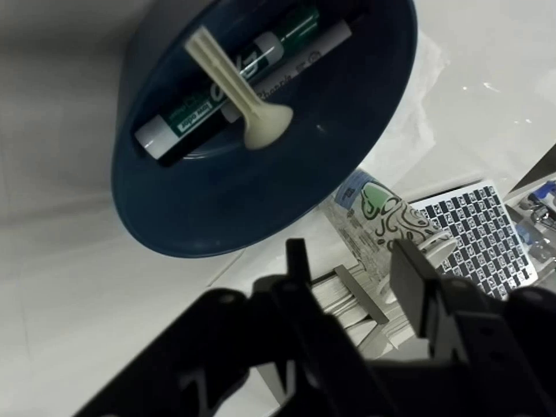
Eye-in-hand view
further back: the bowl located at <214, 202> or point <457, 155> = point <457, 155>
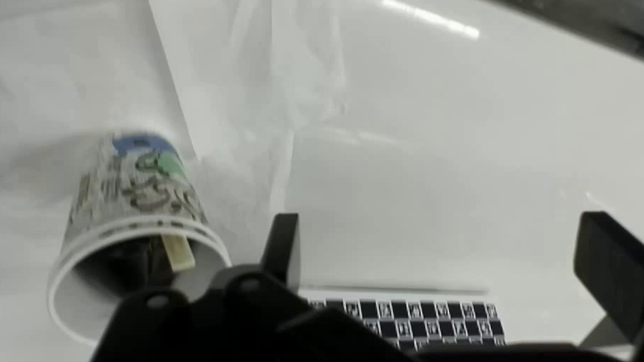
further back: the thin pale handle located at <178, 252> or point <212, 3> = point <212, 3>
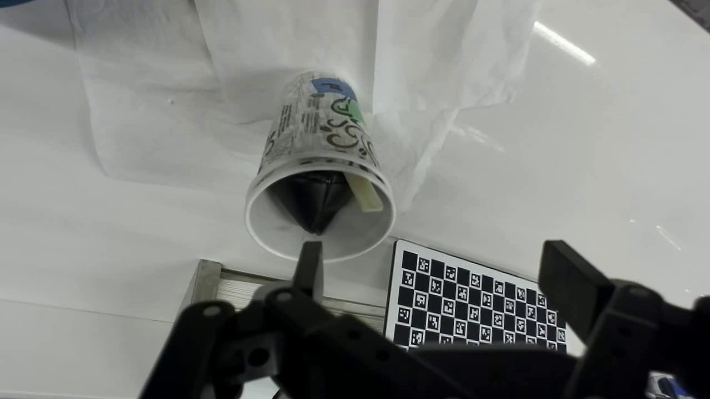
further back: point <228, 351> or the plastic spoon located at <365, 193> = the plastic spoon located at <365, 193>
